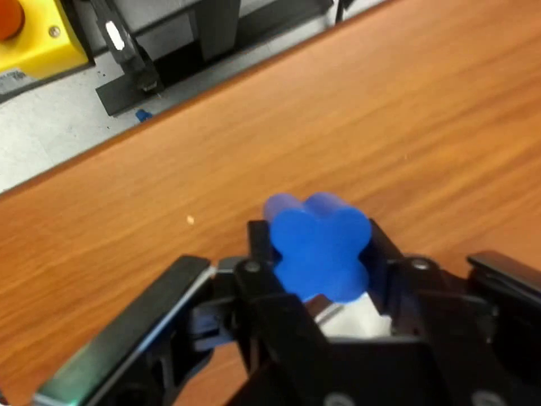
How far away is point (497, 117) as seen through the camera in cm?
35.0

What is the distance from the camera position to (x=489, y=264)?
0.129 metres

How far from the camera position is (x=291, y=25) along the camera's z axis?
0.965 m

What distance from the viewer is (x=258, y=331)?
0.097 m

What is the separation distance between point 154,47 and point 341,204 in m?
0.919

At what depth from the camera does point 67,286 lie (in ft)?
0.997

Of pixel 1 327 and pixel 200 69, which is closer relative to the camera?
pixel 1 327

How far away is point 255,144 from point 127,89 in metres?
0.731

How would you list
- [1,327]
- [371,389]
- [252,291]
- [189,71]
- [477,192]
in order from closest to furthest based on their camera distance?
[371,389] < [252,291] < [1,327] < [477,192] < [189,71]

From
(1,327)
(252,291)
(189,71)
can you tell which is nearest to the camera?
(252,291)

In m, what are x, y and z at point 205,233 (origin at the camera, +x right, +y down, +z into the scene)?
(-0.051, 0.024, 0.319)

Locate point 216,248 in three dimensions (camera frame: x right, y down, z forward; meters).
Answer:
(-0.043, 0.036, 0.322)

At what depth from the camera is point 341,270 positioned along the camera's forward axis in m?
0.157

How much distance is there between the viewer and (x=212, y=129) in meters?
0.313

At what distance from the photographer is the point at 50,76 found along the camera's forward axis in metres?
0.314

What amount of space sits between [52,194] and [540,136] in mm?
390

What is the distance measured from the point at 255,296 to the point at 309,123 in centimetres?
23.7

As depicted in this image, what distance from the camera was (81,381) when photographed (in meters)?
0.080

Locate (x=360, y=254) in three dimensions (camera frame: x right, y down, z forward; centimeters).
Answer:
(3.4, 2.0, 16.2)

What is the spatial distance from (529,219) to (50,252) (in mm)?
389

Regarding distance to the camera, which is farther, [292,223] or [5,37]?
[5,37]

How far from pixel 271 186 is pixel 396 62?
137mm

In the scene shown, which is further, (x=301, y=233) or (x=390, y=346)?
(x=301, y=233)
